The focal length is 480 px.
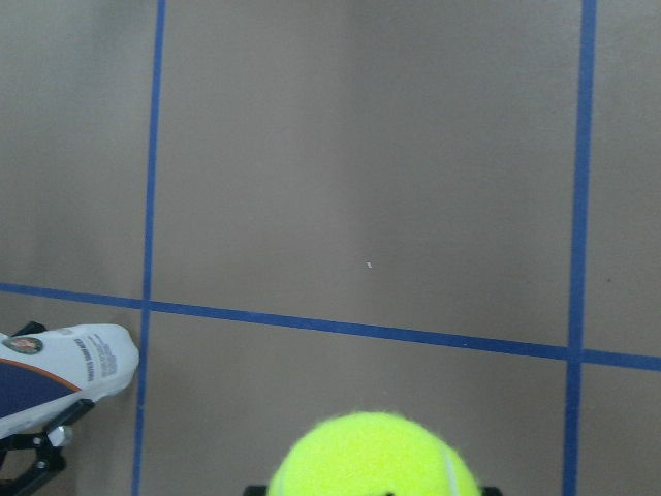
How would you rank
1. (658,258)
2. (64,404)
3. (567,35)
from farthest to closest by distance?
(64,404), (567,35), (658,258)

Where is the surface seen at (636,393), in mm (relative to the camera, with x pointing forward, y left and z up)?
(350, -226, -108)

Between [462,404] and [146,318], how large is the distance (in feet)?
1.105

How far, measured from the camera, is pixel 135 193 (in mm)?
529

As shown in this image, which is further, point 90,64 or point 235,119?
point 90,64

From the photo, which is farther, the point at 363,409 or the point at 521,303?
the point at 363,409

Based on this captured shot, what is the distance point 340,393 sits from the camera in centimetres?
43.4

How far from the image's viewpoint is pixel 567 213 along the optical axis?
370 millimetres

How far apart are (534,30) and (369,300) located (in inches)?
10.27

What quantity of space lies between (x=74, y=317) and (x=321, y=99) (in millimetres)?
381

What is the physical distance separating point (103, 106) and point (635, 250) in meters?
0.552

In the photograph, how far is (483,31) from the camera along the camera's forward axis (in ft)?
1.303

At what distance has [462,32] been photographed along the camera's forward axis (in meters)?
0.404

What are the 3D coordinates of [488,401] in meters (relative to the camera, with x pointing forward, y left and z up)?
(0.388, -0.128, -0.126)

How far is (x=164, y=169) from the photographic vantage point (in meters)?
0.516

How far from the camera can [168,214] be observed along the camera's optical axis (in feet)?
1.678

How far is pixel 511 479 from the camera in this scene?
0.379 metres

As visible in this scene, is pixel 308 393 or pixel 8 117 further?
pixel 8 117

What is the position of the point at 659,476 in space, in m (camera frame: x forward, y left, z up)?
(0.343, -0.239, -0.167)

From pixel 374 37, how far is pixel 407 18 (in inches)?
1.29

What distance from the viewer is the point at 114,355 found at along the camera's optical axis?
464mm

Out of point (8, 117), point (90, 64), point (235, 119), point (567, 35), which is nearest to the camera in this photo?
point (567, 35)

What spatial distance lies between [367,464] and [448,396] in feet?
0.997
